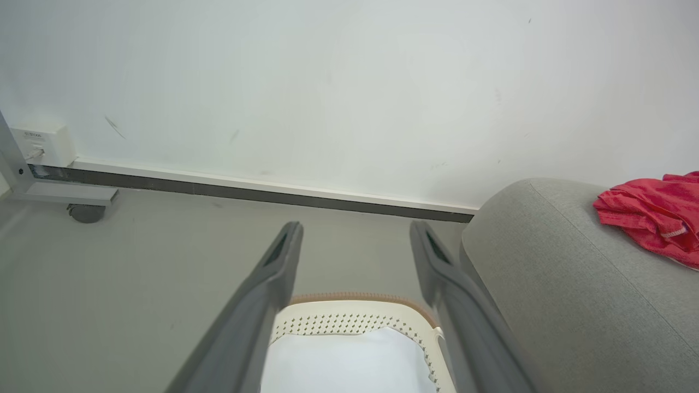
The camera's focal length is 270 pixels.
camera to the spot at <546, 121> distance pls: 75.5 centimetres
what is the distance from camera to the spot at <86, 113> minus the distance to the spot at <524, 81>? -9.4 centimetres
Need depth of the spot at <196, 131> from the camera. 64.0 centimetres
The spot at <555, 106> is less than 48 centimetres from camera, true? No
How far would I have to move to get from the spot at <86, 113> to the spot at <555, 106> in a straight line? 118.0 centimetres
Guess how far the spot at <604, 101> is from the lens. 73.2 centimetres
